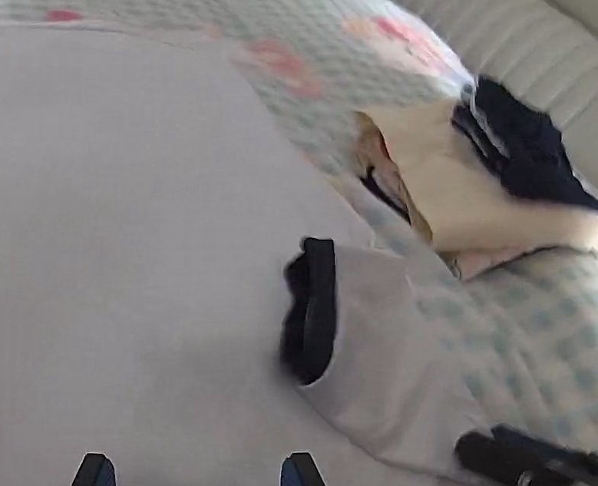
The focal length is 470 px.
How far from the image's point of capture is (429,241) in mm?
335

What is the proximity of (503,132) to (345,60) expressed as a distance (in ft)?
1.00

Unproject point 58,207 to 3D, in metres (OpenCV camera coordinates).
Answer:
(-0.112, -0.021, 0.206)

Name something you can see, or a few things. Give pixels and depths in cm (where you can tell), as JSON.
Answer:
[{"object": "padded headboard", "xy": [591, 66]}, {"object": "white shirt", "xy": [54, 235], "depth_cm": 19.1}]

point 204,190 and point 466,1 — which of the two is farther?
point 466,1

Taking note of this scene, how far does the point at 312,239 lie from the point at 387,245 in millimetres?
120

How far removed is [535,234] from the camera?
1.182 feet

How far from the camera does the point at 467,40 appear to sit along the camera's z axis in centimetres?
89.1

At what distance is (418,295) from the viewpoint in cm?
29.0

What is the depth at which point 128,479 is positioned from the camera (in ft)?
0.43

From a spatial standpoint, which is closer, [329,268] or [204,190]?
[329,268]

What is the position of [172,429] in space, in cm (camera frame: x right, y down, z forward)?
(-4.3, 6.5, 15.1)

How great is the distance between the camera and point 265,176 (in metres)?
0.30

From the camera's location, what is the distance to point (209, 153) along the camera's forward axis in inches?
11.95

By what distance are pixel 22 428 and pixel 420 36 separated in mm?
858

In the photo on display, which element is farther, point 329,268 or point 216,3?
point 216,3

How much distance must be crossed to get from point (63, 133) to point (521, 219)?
332mm

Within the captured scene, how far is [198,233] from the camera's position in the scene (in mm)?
240
